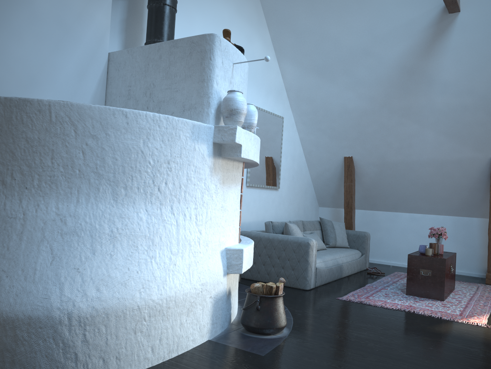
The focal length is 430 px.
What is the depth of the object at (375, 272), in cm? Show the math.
Opposite edges: (367, 270), (384, 273)
Real size ~ 27.4 cm
Apparent size = sqrt((384 - 367)**2 + (273 - 270)**2) = 17 px
Distance = focal length * real size / apparent size = 430 * 27.4 / 17 = 693.1 cm
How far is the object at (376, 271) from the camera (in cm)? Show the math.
Opposite edges: (367, 271), (384, 273)
Real size ~ 28.0 cm
Apparent size = sqrt((384 - 367)**2 + (273 - 271)**2) = 17 px
Distance = focal length * real size / apparent size = 430 * 28.0 / 17 = 708.2 cm
